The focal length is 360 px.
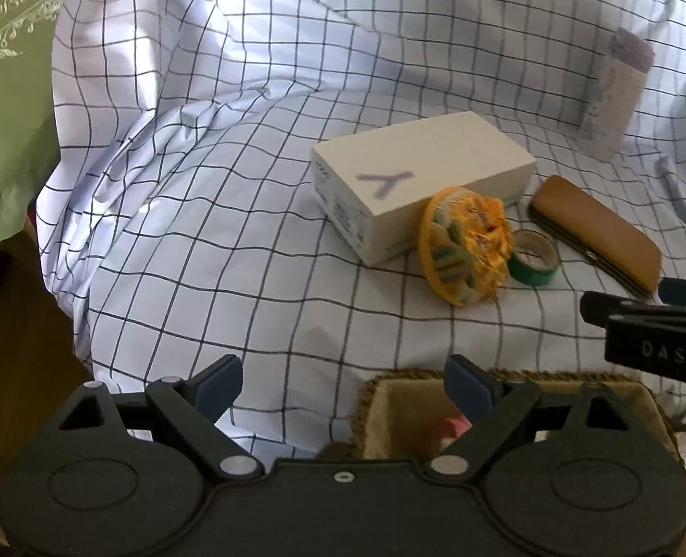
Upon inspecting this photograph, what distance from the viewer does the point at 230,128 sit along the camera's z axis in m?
0.354

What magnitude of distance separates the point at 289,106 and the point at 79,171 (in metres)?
0.246

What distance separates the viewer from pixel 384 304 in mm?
241

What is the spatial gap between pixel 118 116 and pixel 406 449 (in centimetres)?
35.5

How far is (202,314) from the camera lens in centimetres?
24.4

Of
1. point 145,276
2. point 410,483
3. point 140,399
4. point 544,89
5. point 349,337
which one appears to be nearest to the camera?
point 410,483

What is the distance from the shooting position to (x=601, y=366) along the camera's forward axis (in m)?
0.207

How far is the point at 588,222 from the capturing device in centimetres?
26.9

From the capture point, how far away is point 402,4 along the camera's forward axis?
1.121ft

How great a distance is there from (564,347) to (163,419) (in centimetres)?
24.9

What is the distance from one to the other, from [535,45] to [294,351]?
467 millimetres

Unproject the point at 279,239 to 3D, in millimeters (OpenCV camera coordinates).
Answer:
(-49, -30, 275)

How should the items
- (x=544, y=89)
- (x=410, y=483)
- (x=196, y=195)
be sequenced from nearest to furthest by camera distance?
1. (x=410, y=483)
2. (x=196, y=195)
3. (x=544, y=89)

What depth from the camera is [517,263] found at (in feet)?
0.813

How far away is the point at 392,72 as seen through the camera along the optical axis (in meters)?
0.404

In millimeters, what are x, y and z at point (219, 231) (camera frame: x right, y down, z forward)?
(-101, -38, 279)

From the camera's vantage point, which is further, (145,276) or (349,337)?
(145,276)

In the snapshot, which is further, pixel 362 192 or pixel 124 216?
pixel 124 216

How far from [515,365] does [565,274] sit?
100 millimetres

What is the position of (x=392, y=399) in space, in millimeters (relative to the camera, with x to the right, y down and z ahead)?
(29, 72, 205)

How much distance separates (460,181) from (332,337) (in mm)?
142

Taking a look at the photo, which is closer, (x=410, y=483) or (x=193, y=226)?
(x=410, y=483)

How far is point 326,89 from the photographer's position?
1.402ft
